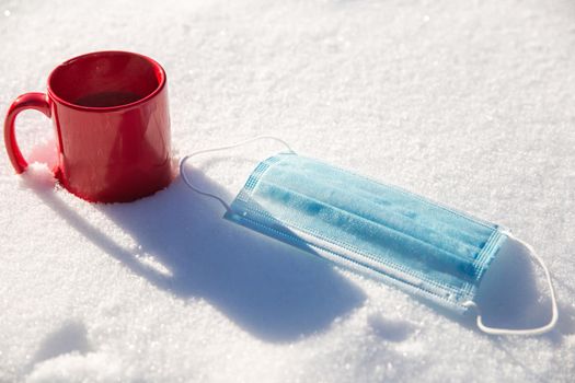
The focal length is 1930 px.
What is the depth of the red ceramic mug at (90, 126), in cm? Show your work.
Edges: (3, 129), (170, 128)
Real span ≈ 12.2 cm
Span in pixels = √((170 − 3)² + (129 − 128)²) = 167 px
Distance from the camera = focal length × real span ÷ span in pixels = 1930 × 12.2 ÷ 167 = 141.0 cm
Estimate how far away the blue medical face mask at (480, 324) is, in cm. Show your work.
Edges: (194, 151), (556, 324)
Real span ≈ 29.2 cm
Span in pixels = √((556 − 194)² + (324 − 151)²) = 401 px
Distance from the camera = focal length × real span ÷ span in pixels = 1930 × 29.2 ÷ 401 = 140.5 cm
